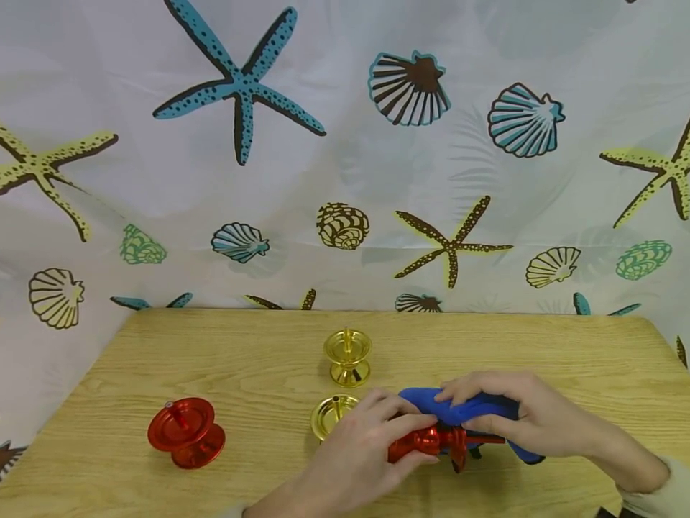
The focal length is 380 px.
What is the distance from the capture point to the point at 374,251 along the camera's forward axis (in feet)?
2.057

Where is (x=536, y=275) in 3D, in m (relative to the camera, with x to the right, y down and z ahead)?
(0.339, 0.032, 0.635)

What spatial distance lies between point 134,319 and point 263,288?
255 mm

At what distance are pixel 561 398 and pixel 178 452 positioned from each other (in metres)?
0.488

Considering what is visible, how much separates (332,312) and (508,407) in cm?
44.5

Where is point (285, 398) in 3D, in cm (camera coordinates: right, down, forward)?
(-8.9, 23.8, 60.6)

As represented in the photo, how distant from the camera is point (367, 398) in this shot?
1.271 ft

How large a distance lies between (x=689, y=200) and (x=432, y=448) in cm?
52.9

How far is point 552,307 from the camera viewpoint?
2.276ft

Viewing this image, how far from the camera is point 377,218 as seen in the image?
0.573m

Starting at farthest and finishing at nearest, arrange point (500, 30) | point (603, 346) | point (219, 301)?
1. point (219, 301)
2. point (603, 346)
3. point (500, 30)

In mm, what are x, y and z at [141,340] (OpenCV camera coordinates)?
(-352, 159, 730)

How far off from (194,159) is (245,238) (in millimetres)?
153

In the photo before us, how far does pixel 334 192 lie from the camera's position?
547 millimetres

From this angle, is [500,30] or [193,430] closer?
[500,30]

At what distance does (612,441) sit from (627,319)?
1.589 feet

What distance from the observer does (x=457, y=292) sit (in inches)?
26.69

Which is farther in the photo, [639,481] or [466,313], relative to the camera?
[466,313]

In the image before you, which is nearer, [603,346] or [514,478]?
[514,478]

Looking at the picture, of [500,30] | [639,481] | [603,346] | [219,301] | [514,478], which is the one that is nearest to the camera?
[639,481]

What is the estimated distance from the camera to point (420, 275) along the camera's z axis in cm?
65.8

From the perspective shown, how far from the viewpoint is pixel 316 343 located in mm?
693

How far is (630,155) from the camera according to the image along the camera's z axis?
1.520 feet
